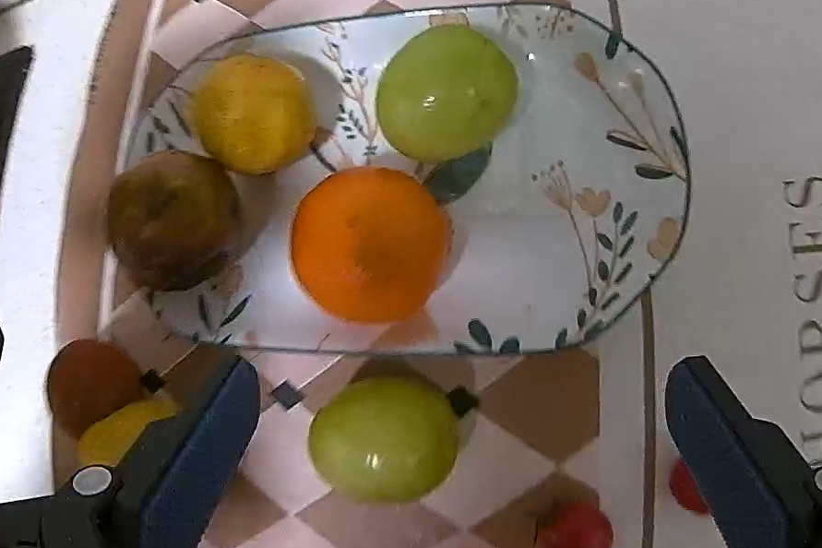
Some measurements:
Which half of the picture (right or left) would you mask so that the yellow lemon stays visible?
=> right
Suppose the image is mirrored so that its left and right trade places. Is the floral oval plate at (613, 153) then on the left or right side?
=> left
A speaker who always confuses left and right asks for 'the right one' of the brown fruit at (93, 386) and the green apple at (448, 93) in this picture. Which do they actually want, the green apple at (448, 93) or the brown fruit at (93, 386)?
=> the brown fruit
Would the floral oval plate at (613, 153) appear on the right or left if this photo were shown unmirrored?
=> right
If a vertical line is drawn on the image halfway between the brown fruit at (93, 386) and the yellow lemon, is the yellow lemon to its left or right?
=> right
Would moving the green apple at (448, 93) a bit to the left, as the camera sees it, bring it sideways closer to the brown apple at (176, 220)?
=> yes
